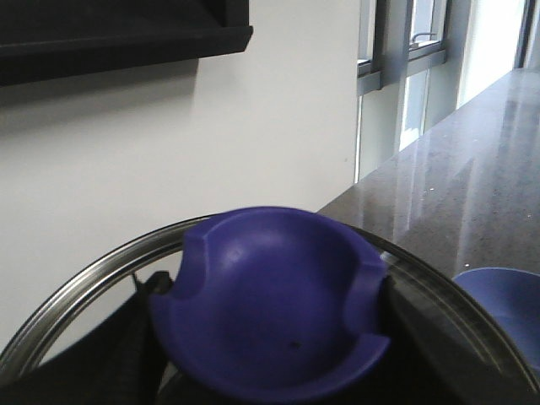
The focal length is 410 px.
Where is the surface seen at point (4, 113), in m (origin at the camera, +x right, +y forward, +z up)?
(-0.193, 0.305, 0.052)

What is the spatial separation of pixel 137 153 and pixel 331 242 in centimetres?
32.3

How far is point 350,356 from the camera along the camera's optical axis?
0.091 m

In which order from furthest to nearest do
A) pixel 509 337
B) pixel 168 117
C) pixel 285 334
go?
1. pixel 168 117
2. pixel 509 337
3. pixel 285 334

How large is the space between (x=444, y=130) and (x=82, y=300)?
1.086 meters

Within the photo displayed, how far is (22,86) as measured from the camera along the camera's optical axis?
1.021ft

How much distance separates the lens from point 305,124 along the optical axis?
0.624 m

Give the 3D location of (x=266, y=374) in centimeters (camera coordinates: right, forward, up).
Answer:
(-0.1, 9.2, -4.1)

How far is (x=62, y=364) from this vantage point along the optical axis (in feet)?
0.222

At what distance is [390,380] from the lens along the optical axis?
9.6cm

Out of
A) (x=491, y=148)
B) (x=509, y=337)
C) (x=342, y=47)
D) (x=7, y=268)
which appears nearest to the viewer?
(x=509, y=337)

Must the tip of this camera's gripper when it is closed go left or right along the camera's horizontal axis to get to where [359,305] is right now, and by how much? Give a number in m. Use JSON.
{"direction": "right", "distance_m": 0.022}

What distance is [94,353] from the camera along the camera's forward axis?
80mm

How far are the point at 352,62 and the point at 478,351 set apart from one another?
2.210 feet

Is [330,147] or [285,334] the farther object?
[330,147]

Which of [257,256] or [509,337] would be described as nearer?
[257,256]

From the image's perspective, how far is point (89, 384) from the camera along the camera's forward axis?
75mm

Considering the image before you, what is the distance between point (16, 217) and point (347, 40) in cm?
53.6

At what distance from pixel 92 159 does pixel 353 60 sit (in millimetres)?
485

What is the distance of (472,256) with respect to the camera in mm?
593

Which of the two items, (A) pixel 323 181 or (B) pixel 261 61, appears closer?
(B) pixel 261 61

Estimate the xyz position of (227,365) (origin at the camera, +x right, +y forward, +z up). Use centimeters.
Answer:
(-0.9, 9.2, -4.0)

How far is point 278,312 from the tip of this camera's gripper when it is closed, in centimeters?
1.1

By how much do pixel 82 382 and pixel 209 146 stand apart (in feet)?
1.351

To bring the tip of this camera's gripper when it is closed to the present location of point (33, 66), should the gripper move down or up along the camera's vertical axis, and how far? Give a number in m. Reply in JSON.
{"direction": "up", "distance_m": 0.106}

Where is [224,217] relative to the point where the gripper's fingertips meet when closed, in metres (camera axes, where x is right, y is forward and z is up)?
(-0.013, 0.003, 0.024)

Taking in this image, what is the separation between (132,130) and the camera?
1.286ft
